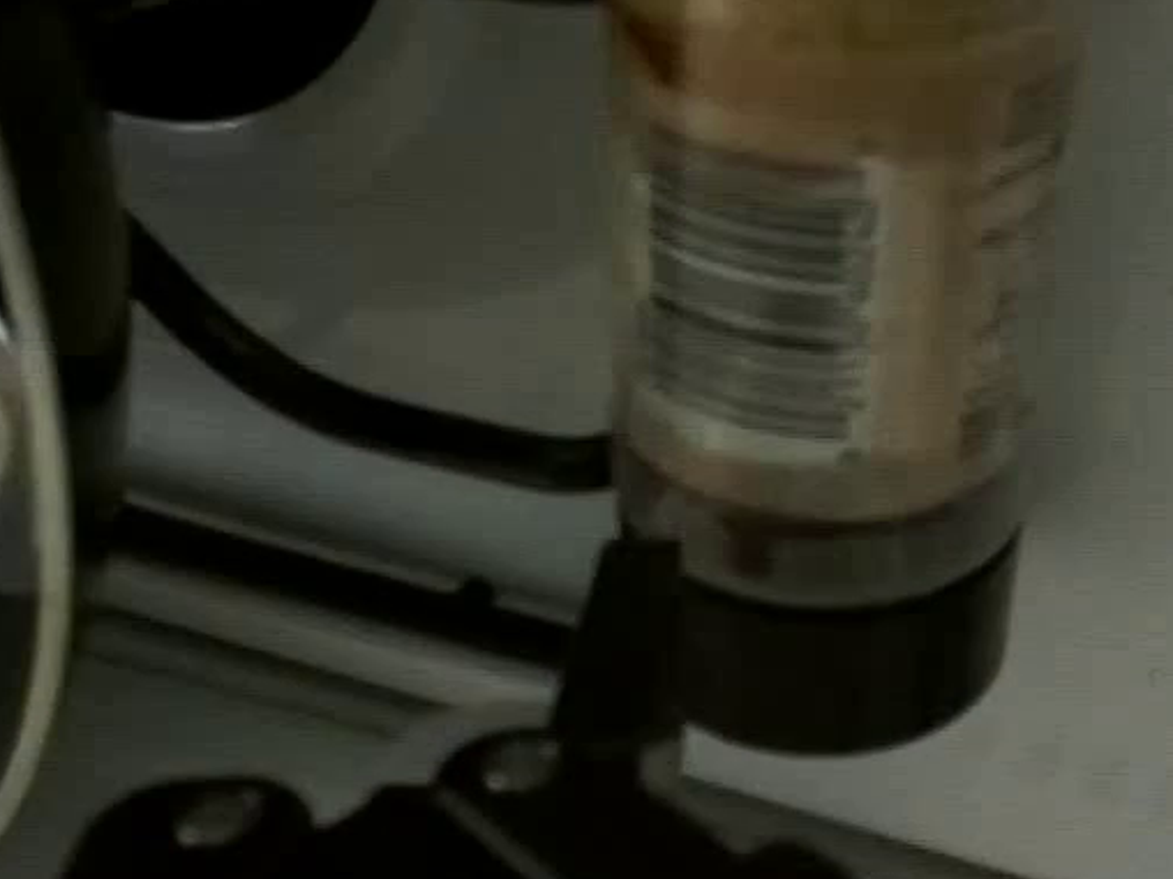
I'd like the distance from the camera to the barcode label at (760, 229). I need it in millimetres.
157
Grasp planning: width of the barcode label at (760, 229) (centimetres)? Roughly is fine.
2
